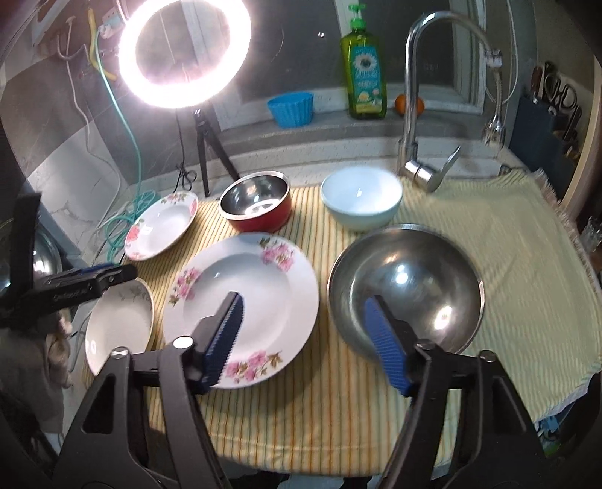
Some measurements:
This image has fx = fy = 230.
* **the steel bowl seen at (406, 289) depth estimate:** 210 millimetres
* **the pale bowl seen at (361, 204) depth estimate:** 317 millimetres
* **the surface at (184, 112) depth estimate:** 437 millimetres
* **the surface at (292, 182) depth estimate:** 479 millimetres
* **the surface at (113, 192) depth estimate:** 530 millimetres
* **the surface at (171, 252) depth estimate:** 359 millimetres
